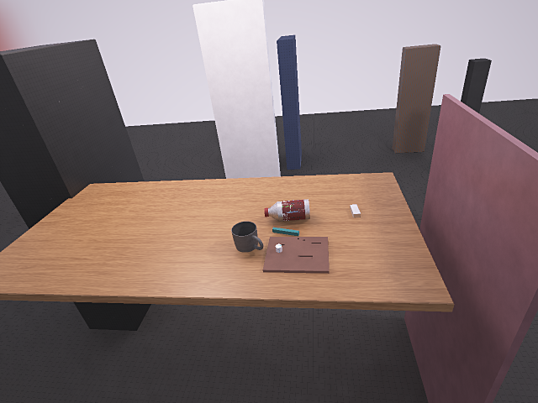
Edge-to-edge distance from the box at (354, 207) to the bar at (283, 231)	194 mm
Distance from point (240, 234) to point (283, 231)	135 mm
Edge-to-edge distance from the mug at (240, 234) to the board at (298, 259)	17 mm
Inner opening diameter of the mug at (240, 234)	73 mm
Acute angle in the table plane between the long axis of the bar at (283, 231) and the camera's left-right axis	21°
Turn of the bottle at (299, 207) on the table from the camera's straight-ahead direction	86°
